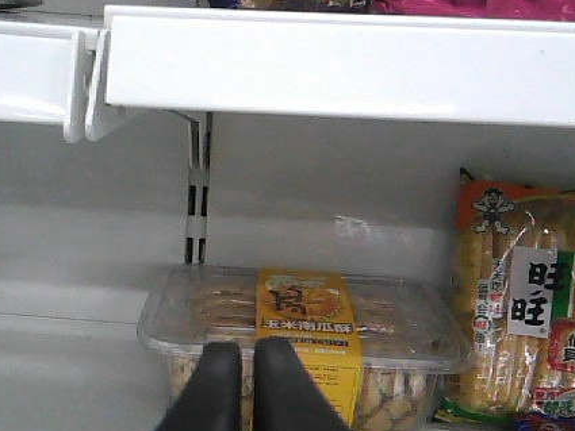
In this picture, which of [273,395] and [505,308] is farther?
[505,308]

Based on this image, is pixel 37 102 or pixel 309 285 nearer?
pixel 37 102

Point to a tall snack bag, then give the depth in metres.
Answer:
(528, 297), 0.543 metres

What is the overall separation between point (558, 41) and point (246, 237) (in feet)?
1.36

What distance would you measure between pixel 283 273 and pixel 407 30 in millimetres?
391

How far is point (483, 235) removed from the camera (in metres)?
0.55

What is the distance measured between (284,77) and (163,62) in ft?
0.12

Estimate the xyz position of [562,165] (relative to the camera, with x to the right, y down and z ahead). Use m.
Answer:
(0.227, -0.041, 0.577)

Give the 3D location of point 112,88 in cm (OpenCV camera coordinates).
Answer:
(-5.3, -3.9, 20.2)

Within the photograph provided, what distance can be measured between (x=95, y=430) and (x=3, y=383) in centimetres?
10.7

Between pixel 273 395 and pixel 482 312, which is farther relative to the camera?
pixel 482 312

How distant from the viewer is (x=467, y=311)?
1.798 ft

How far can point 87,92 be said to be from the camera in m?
0.22

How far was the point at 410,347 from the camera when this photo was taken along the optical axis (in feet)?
1.57

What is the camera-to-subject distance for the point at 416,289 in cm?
59.0

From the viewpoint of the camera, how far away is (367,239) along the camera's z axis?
59.8 centimetres

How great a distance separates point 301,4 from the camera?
1.464ft

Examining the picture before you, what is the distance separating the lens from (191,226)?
59.6cm
